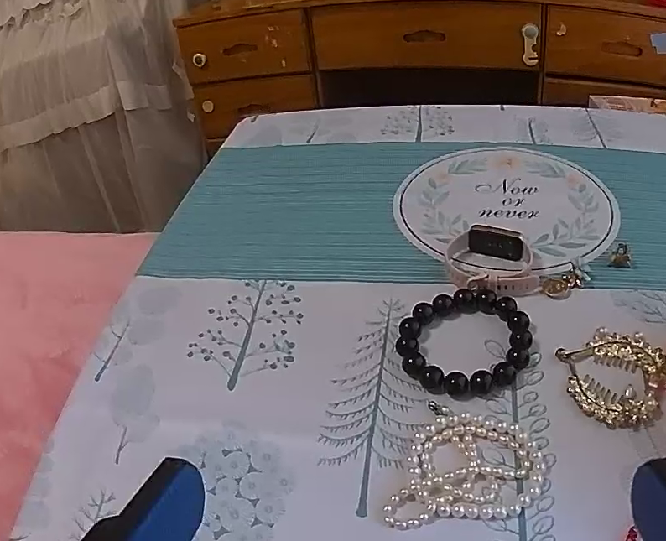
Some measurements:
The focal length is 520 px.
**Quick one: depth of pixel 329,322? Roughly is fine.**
Roughly 37 centimeters from the viewpoint.

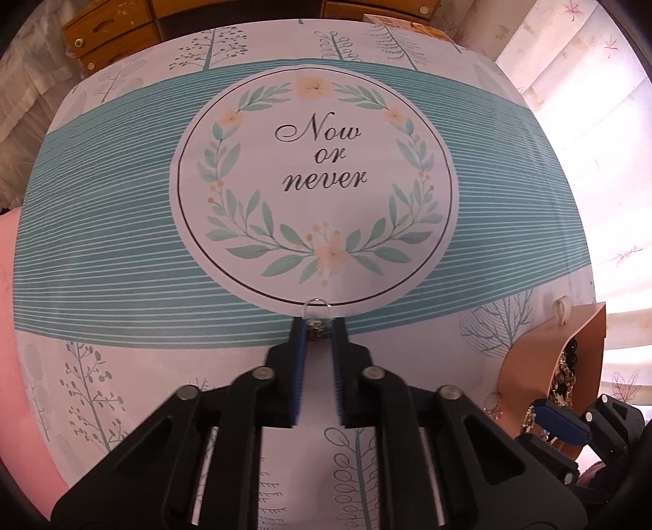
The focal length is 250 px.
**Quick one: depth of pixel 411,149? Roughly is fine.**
Roughly 16 centimeters from the viewpoint.

